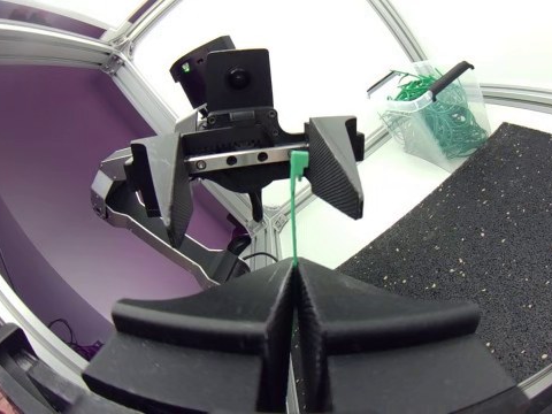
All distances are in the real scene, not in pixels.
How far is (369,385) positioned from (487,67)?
2.422 ft

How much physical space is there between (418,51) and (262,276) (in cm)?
86.2

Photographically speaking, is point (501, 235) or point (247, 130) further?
point (501, 235)

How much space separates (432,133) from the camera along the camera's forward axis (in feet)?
1.269

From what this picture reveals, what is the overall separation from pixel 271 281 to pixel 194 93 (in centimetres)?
19.9

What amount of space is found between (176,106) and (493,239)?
82.4cm

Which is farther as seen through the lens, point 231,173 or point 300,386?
point 300,386

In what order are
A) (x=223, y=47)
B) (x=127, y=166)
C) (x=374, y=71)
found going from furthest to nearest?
(x=374, y=71) → (x=223, y=47) → (x=127, y=166)

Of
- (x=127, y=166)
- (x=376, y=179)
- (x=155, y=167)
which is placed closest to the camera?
(x=155, y=167)

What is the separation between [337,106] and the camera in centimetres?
72.6

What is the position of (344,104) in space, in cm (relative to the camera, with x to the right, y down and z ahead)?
(20.2, -30.9, 72.3)

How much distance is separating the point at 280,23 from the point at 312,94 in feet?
0.797

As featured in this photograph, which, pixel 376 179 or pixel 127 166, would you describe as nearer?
pixel 127 166

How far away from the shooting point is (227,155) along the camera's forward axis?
15.9 cm

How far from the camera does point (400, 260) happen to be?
14.48 inches

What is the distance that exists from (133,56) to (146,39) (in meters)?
0.067

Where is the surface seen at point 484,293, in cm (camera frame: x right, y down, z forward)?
(24.0, 10.7, 22.1)

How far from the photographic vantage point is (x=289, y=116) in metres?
0.737

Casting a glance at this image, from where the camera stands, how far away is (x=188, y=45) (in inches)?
25.21

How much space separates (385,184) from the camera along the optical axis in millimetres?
567

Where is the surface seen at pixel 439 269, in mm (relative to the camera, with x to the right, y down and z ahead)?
(221, 89, 300)

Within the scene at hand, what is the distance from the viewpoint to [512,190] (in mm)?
272

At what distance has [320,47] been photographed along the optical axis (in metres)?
0.656
